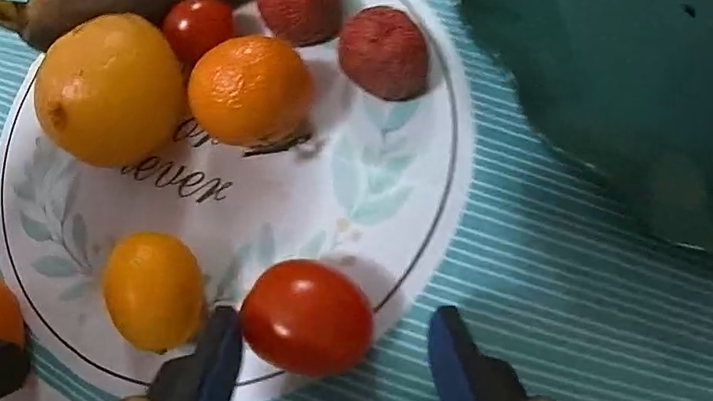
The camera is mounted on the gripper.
In the photo, is the red tomato located at (306, 315) further right or further left than the empty dark green scalloped plate located at (668, 62)?
Answer: Left.
Quick check: is the red tomato located at (306, 315) less than 0.02 m wide? (yes/no)
Answer: No.
From the camera's view, to reach the empty dark green scalloped plate located at (668, 62), which way must the white leaf-print plate located at (412, 154) travel horizontally?
Answer: Right.
Relative to the photo, should the red tomato located at (306, 315) be pushed down or up so it arrives at the white leaf-print plate located at (412, 154)?
Answer: Up.
In the frame, which way do you look from the red tomato located at (306, 315) to find the empty dark green scalloped plate located at (668, 62): down or up?
Answer: Up.
